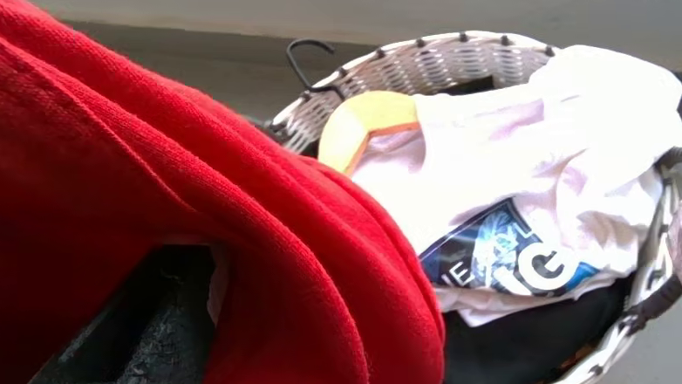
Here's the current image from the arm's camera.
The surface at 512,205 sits 456 mm from the camera.
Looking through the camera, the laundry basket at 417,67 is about 553 mm away.
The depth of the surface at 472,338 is 443 mm.
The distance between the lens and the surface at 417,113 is 500 mm.
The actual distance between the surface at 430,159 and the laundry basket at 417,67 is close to 101 mm.
